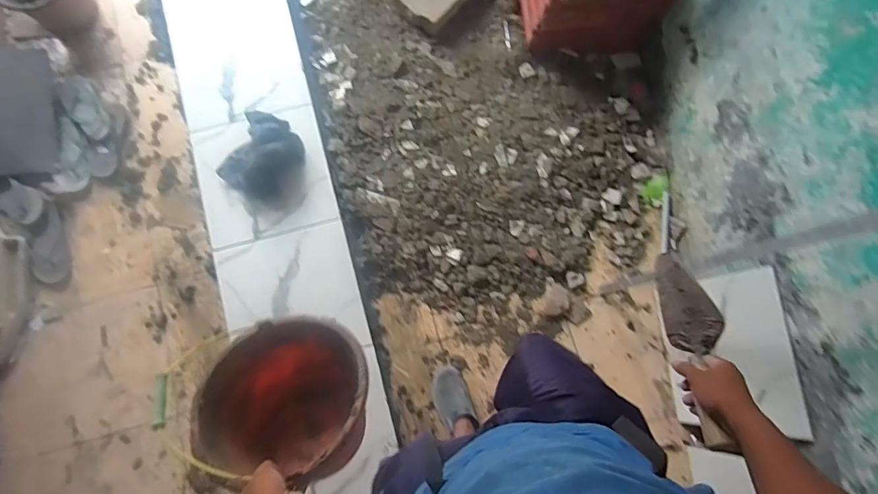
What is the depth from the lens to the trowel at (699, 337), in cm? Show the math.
Opposite edges: (677, 256), (716, 450)
True size parallel to the image plane ~ 30.6 cm
Size in the image = sqrt((716 - 677)**2 + (450 - 256)**2) = 198 px
Focal length ~ 480 px
Distance from the camera = focal length * true size / size in the image = 480 * 30.6 / 198 = 74.2 cm
